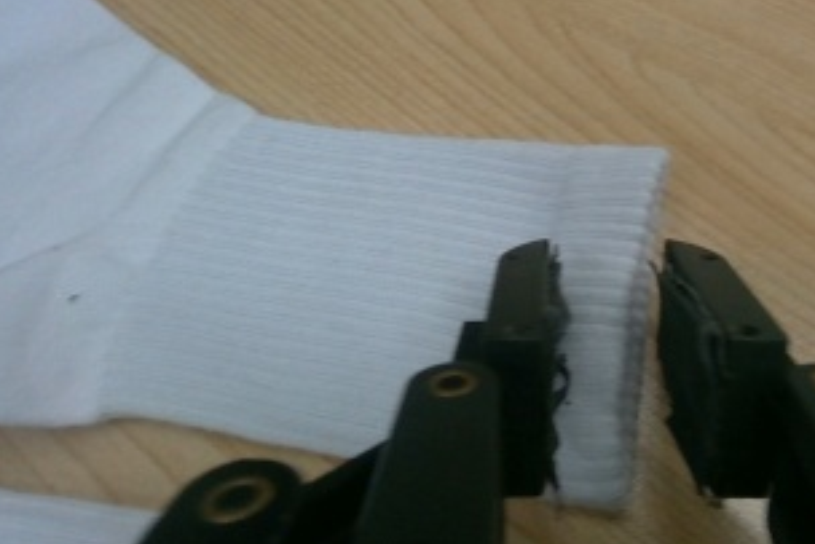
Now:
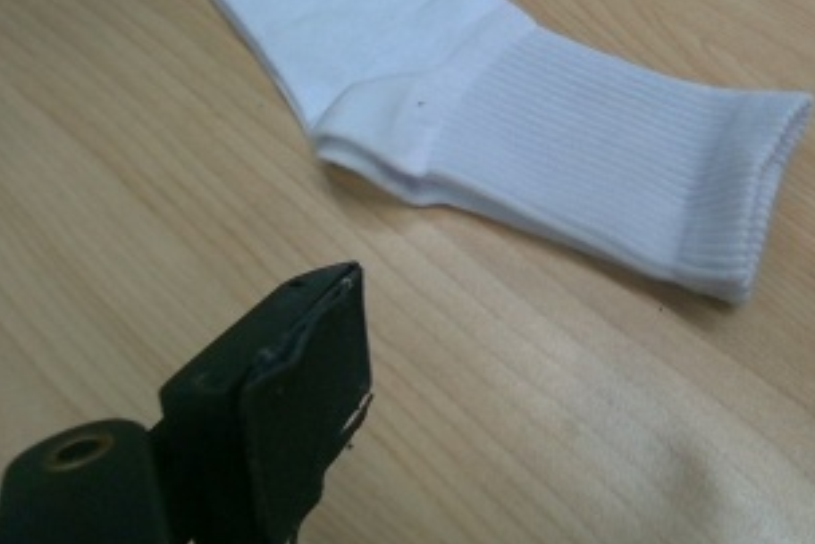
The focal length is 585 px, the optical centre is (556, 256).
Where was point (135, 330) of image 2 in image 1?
out of view
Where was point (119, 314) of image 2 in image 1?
out of view
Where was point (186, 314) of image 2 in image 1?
out of view
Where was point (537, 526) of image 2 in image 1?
out of view
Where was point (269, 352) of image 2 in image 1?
on the gripper
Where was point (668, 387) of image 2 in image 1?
out of view
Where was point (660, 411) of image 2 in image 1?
out of view
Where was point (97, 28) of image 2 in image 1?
out of view
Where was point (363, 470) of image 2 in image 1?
out of view
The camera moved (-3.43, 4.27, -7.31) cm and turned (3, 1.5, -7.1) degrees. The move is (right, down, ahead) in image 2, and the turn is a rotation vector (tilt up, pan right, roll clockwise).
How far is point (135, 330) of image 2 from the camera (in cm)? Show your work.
In image 1: out of view, so can't triangulate
Depth by eye ~ 16.5 cm
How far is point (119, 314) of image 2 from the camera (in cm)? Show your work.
In image 1: out of view, so can't triangulate
Depth by eye ~ 16.7 cm
